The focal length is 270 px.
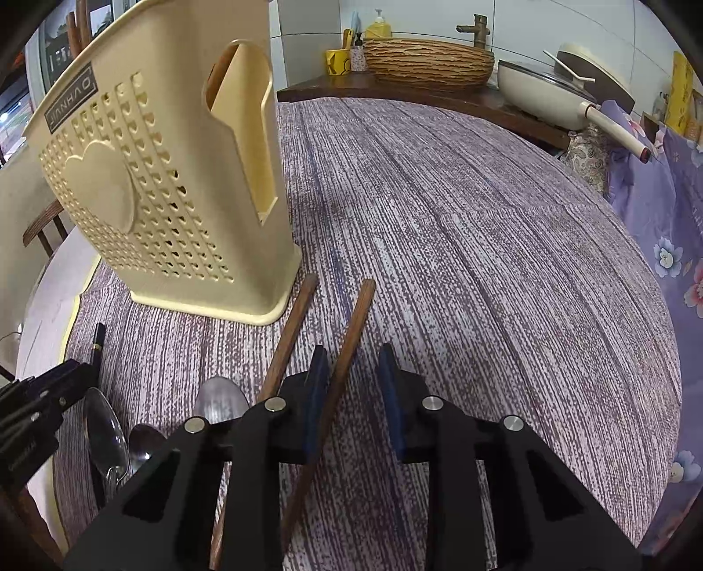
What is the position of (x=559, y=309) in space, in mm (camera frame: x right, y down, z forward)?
(138, 17, 139)

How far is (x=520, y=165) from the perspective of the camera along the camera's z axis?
265mm

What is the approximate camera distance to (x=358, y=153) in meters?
0.266

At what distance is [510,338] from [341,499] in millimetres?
120

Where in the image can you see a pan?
(554, 82)

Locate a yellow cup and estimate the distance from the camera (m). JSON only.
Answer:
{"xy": [336, 61], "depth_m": 0.713}

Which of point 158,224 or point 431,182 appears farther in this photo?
point 431,182

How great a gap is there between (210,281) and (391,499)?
0.131 meters

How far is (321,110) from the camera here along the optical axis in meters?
0.395

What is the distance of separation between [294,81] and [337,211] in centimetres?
77.0

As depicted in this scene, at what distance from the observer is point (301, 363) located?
0.129 meters

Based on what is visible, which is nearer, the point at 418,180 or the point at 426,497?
the point at 426,497

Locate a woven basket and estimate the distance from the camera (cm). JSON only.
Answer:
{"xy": [427, 61], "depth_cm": 45.6}

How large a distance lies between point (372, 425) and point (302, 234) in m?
0.134

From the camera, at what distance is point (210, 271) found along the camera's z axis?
0.113 metres

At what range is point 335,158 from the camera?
265 mm

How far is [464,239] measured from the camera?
0.180m

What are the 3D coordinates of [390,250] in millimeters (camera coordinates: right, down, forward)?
(26, -22, 176)

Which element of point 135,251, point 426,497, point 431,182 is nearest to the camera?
point 426,497

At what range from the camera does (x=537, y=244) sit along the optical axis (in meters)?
0.177
